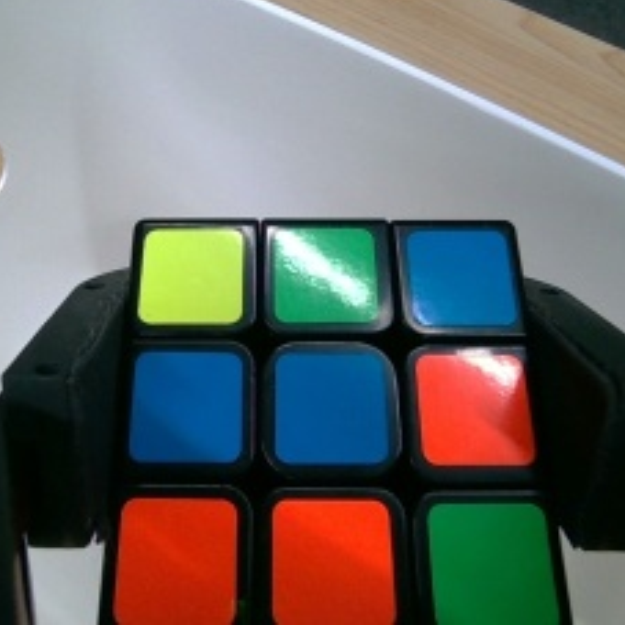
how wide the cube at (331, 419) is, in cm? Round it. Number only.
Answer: 2
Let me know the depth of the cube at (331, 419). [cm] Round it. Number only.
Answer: 8
